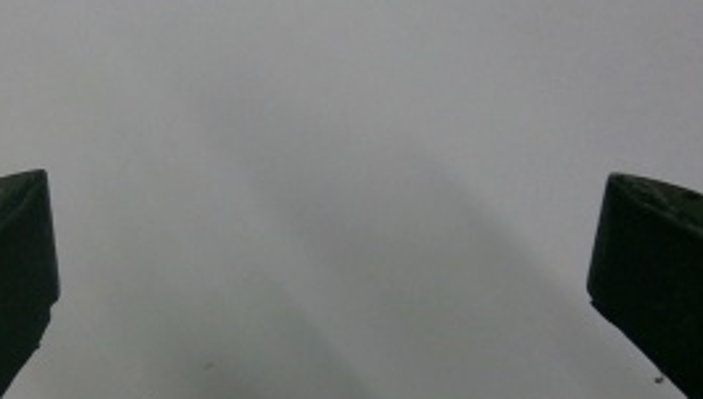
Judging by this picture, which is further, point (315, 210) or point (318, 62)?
point (318, 62)

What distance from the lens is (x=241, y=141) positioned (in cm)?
16.7

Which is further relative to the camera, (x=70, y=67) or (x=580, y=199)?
(x=580, y=199)

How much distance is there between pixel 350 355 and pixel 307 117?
0.231ft

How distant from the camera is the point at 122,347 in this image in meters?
0.136

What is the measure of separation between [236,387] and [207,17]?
0.381 feet

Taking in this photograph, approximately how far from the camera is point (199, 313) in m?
0.144

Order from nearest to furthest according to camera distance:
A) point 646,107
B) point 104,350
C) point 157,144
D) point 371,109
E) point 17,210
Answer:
point 17,210 < point 104,350 < point 157,144 < point 371,109 < point 646,107

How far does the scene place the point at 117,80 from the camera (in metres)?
0.166

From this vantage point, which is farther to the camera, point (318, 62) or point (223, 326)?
point (318, 62)

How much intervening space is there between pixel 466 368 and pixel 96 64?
0.136 m

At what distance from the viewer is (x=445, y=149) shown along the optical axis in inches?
7.14

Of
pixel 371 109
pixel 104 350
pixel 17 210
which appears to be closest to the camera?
pixel 17 210

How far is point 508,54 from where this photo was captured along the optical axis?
20.4cm

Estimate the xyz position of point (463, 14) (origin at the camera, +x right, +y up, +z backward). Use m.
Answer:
(0.039, 0.066, -0.208)

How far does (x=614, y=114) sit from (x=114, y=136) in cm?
16.1

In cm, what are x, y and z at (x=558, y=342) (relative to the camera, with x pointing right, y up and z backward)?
(5.4, -3.7, -16.3)

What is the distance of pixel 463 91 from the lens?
0.632 feet

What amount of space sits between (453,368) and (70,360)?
3.72 inches

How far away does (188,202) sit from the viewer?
15.5 centimetres

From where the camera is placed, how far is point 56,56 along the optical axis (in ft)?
0.539

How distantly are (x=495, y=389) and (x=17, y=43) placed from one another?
0.168m

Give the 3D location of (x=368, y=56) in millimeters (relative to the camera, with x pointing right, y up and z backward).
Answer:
(5, 47, -190)
